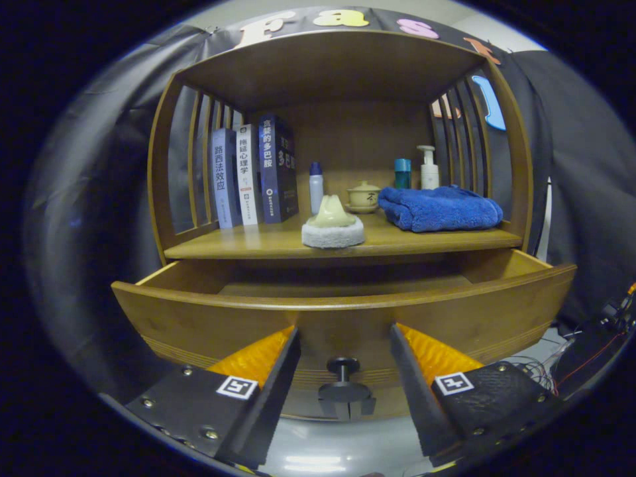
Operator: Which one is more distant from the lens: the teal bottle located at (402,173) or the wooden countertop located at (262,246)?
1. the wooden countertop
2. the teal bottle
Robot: 2
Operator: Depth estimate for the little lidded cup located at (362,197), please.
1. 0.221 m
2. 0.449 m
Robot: 2
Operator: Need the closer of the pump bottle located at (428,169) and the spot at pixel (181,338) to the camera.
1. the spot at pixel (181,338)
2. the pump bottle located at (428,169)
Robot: 1
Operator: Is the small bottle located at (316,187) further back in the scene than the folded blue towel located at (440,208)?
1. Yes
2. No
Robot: 1
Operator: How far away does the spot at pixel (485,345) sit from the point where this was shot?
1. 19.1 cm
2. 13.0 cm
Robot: 2
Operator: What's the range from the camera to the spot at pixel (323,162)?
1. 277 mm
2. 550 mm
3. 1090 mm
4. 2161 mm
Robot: 2
